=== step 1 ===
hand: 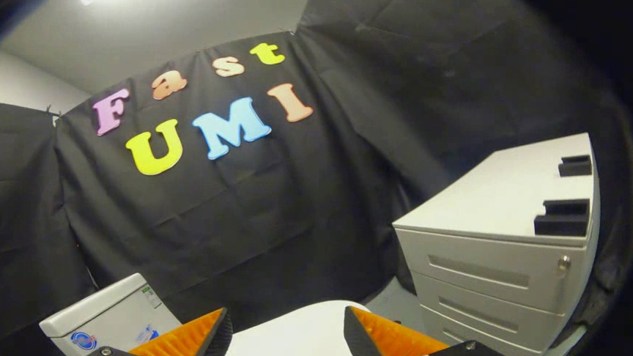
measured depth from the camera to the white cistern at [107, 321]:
23 centimetres
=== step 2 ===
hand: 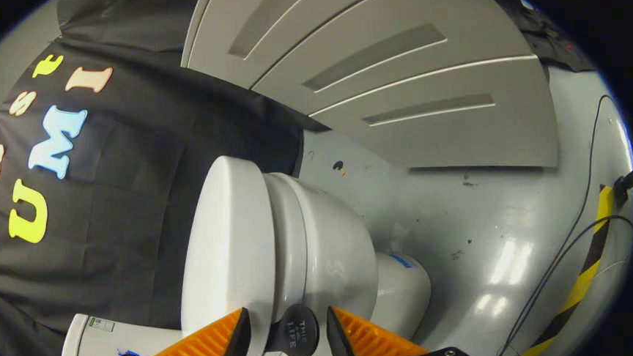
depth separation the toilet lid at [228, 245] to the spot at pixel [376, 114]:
19 centimetres
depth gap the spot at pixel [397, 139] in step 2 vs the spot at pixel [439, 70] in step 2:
19 centimetres
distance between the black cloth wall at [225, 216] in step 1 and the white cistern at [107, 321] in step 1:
79 centimetres
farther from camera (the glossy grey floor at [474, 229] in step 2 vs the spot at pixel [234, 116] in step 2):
the spot at pixel [234, 116] in step 2
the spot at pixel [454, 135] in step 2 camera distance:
31 centimetres
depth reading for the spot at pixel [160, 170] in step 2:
82 centimetres
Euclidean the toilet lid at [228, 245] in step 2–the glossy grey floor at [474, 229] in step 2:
44 centimetres
